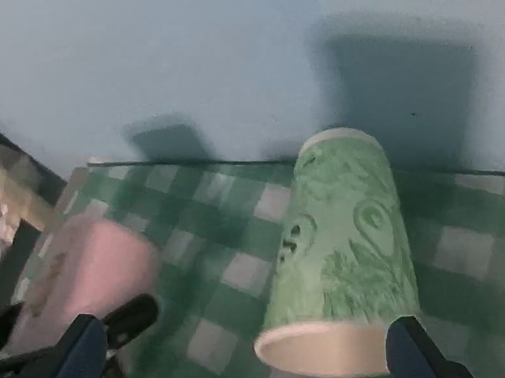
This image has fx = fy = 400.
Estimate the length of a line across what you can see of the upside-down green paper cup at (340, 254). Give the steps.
True span ≈ 6.3 cm
Edge pixels: (281, 241), (414, 271)
Apparent span = √((414 - 281)² + (271 - 241)²) = 136 px
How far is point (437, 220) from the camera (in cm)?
23.1
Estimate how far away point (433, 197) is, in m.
0.240
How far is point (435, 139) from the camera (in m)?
0.237
